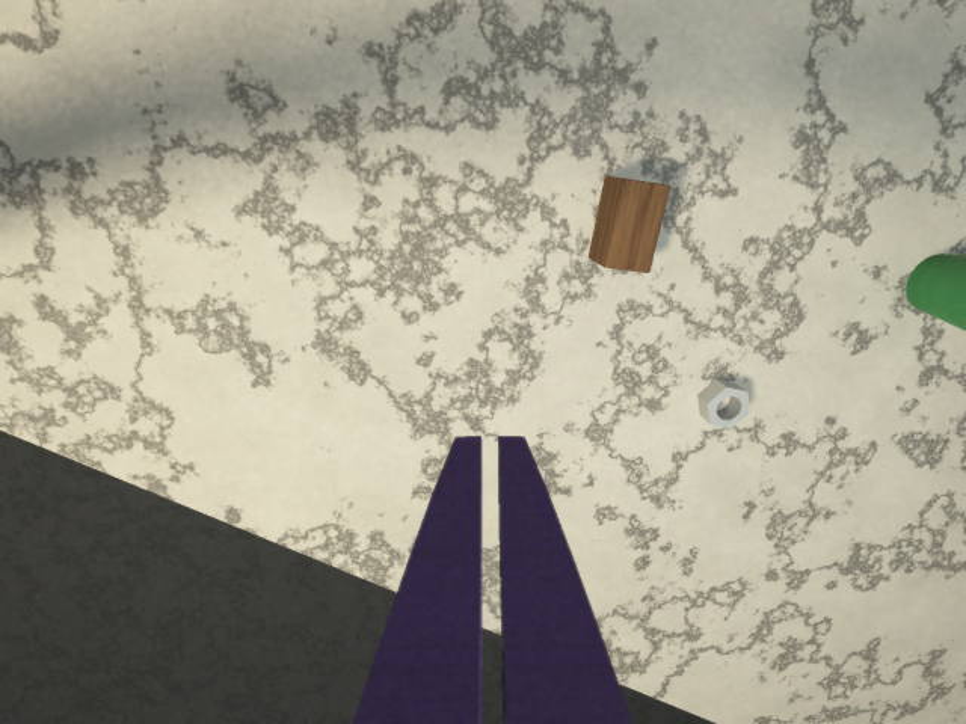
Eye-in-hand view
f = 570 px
Input: Going 12 cm along the direction the fingers point: short of the block still? Return a boolean.
Output: True
Input: Find the left/right offset of the block relative to the tips of the gripper. [centimetres]
Output: 10.6 cm right.
Input: my fingertips and the spot at <701, 279>: how far apart, in centimetres?
Output: 41.2 cm.
Input: Quick one: depth of the spot at <479, 290>, in centimetres?
Output: 47.3 cm.
Input: How much more forward travel do the fingers need to be level with the spot at <358, 460>, in centimetres?
Output: 25.2 cm.
